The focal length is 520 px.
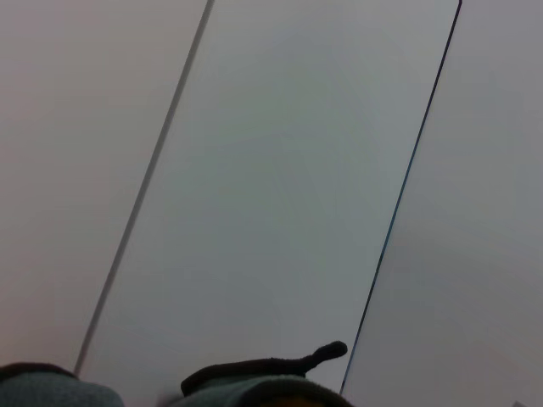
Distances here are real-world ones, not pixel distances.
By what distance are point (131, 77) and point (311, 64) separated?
0.163m

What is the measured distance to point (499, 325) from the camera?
533mm

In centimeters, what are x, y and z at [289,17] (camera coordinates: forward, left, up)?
(36.0, -1.7, 13.1)

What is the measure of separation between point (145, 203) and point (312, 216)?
17.7 cm

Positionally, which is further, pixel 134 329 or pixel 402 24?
pixel 402 24

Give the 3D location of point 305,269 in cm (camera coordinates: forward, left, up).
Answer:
(44.4, -3.4, -5.5)

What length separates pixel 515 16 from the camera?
0.594m

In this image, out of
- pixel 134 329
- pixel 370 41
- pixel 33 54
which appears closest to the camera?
pixel 33 54

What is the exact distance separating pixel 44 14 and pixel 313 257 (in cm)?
28.7

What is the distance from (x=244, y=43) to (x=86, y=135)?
125mm

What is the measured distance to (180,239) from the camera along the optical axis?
32.0 centimetres

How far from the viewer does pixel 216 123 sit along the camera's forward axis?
326 millimetres

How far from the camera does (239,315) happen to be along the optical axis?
1.260ft

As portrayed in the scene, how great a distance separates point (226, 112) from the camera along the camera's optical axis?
1.086 ft

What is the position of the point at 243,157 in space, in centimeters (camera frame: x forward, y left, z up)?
(35.2, 1.6, 3.3)

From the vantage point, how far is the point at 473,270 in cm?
55.4

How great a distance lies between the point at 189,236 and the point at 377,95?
0.248 m

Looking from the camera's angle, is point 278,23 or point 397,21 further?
point 397,21

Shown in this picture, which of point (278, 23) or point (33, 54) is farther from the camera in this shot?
point (278, 23)

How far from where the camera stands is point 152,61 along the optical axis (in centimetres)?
27.9

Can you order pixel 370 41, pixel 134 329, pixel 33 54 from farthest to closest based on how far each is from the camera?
pixel 370 41
pixel 134 329
pixel 33 54

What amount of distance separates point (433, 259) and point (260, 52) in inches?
13.18

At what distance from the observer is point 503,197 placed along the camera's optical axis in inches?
21.97
